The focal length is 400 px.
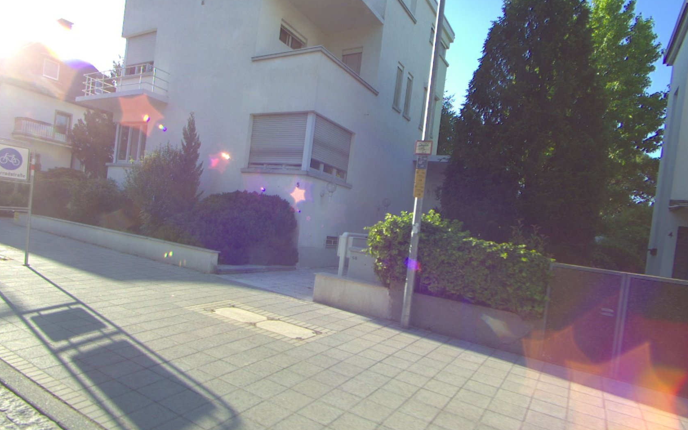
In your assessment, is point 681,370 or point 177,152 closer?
point 681,370

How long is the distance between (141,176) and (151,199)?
0.85 m

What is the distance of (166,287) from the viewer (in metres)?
6.79

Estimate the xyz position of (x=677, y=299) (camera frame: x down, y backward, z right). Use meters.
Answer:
(0.92, -4.57, 3.75)

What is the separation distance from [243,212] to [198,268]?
197cm

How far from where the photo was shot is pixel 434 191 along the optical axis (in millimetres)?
19306

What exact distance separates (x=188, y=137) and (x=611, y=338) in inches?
438

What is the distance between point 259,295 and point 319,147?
5845 mm

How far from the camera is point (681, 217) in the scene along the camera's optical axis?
10349 millimetres

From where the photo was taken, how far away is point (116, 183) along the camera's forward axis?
1538cm

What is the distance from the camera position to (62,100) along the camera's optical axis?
92.4 feet

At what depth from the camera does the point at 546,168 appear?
35.6ft

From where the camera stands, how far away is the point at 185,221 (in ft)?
32.5

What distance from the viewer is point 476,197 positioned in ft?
32.1

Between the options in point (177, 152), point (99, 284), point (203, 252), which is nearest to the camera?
point (99, 284)

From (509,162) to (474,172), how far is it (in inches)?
31.7

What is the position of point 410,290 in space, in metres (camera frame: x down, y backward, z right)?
(1.08, -5.93, 0.98)

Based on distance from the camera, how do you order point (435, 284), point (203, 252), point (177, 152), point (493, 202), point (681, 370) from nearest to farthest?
point (681, 370), point (435, 284), point (203, 252), point (493, 202), point (177, 152)

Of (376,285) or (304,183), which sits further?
(304,183)

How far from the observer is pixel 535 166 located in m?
9.07

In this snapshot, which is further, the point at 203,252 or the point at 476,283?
the point at 203,252

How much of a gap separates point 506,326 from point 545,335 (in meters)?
0.48

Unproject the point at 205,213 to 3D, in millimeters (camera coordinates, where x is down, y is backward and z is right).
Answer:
(-23, -10082, -3473)
